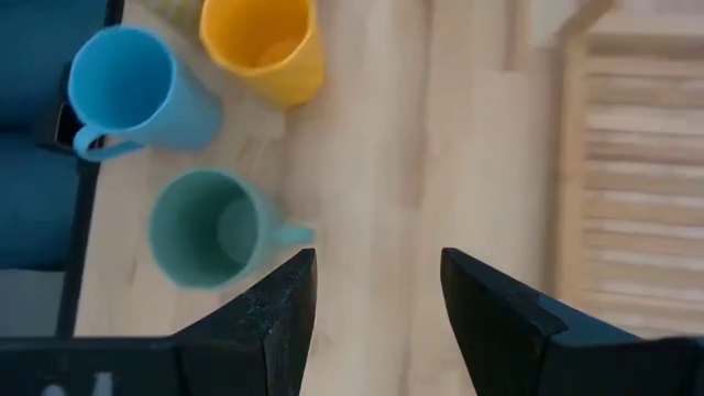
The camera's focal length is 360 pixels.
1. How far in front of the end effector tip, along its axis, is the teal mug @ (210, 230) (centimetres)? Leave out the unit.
19.6
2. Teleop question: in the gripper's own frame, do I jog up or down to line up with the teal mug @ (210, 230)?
down
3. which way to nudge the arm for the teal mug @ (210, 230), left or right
left
